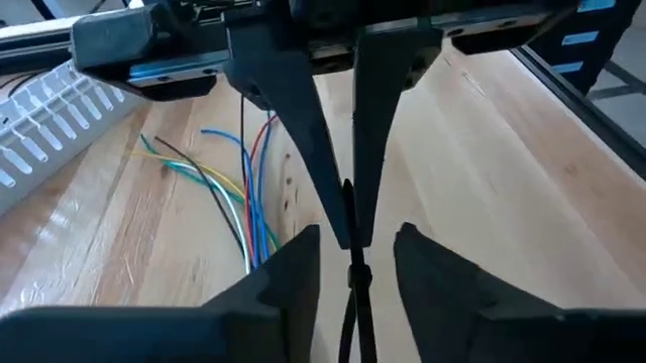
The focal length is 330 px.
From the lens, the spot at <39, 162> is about 26.6 centimetres away.
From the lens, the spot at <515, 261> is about 18.6 centimetres away.
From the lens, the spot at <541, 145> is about 24.2 centimetres away.
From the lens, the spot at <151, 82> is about 13.4 centimetres away.
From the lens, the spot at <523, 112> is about 26.8 centimetres away.
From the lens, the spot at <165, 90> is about 15.2 centimetres away.
